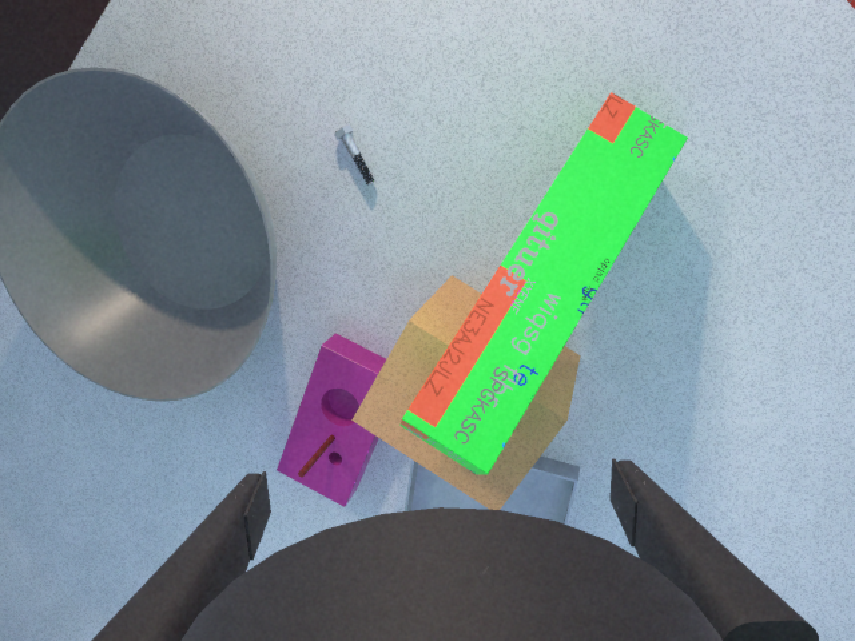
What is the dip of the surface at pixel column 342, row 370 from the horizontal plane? 0 degrees.
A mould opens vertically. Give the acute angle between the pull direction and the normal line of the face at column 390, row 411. 0 degrees.
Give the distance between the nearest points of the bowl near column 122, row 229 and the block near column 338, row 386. 5.1cm.
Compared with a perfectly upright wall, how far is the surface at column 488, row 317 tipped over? 52 degrees.
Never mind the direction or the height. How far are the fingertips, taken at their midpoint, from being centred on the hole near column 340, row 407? 24.6cm.
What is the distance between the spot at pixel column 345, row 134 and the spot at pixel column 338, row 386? 19.3cm.
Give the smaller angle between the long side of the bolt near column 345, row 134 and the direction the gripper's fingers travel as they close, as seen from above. 62 degrees.
